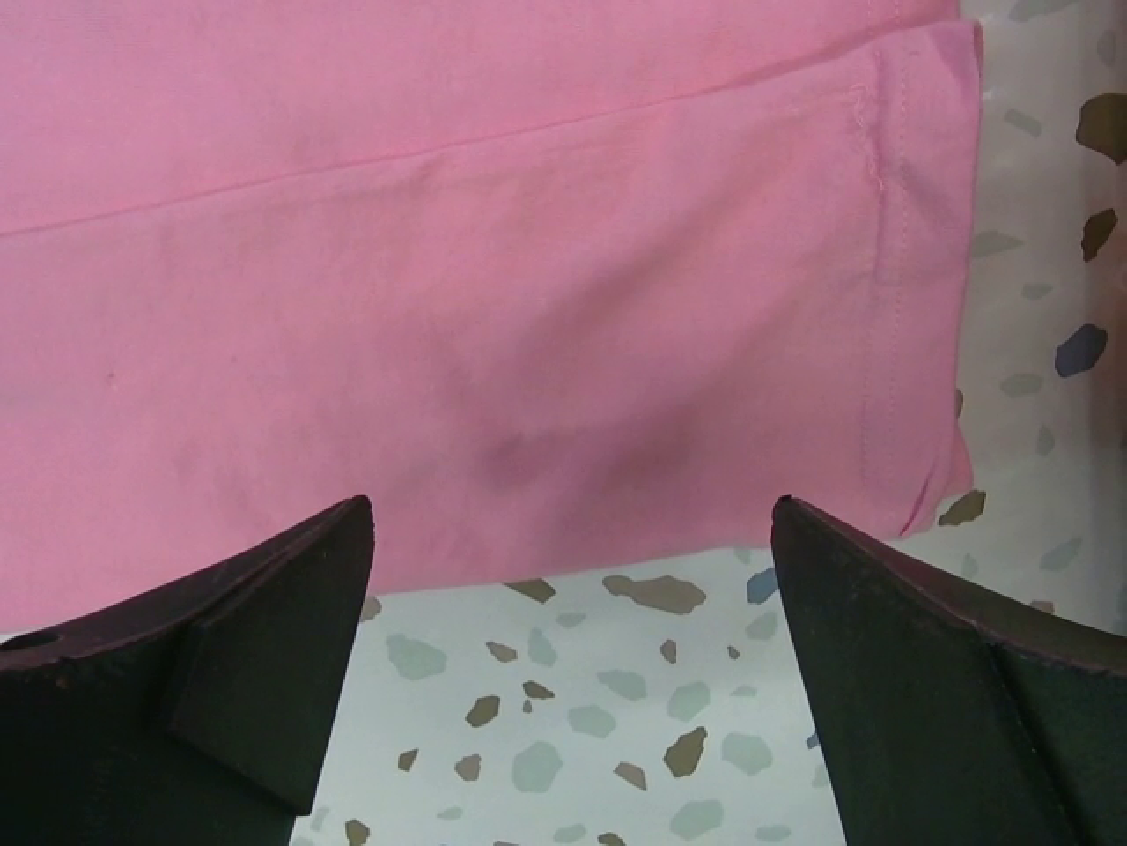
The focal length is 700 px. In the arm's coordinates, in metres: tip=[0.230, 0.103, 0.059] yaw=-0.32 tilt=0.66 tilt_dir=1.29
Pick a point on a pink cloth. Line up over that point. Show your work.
Pink cloth: at (576, 339)
Where the gripper would land: (578, 457)
Error right in the picture: about -0.001 m
Error up in the picture: about 0.034 m
Picture right, in the arm's axes = (cos(yaw), sin(yaw)) = (cos(-0.32), sin(-0.32)) = (0.949, -0.315)
Picture up, in the arm's axes = (-sin(yaw), cos(yaw)) = (0.315, 0.949)
Move = error right * picture right + error up * picture up = -0.001 * (0.949, -0.315) + 0.034 * (0.315, 0.949) = (0.010, 0.033) m
Goal = tip + move = (0.230, 0.103) + (0.010, 0.033) = (0.240, 0.136) m
Length of the move = sqrt(0.010^2 + 0.033^2) = 0.034 m
Already lined up (within 0.02 m)? 0.034 >= 0.02, so no
